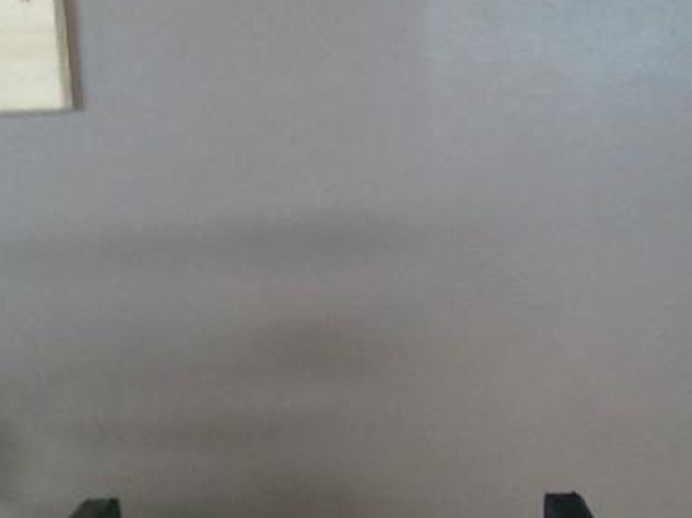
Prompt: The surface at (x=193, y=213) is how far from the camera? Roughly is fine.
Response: Approximately 0.60m.

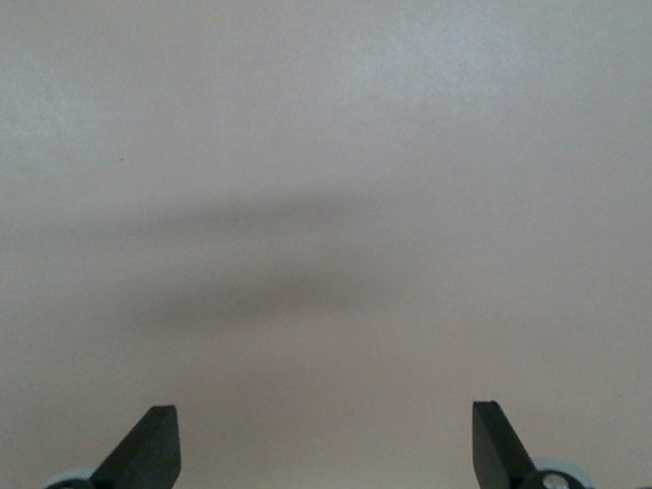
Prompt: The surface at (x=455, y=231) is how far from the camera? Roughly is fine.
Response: Approximately 0.56m.

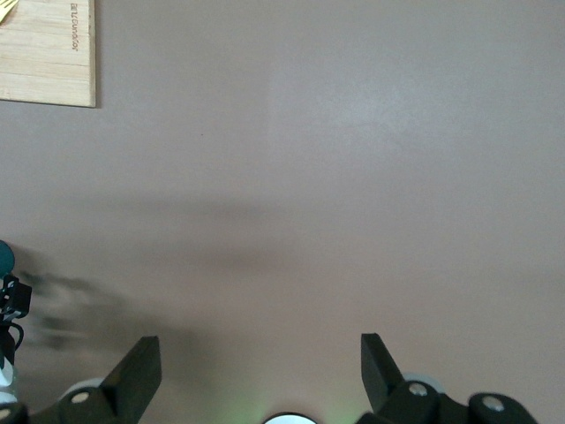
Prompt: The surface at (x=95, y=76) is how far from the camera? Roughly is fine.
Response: Approximately 0.56m.

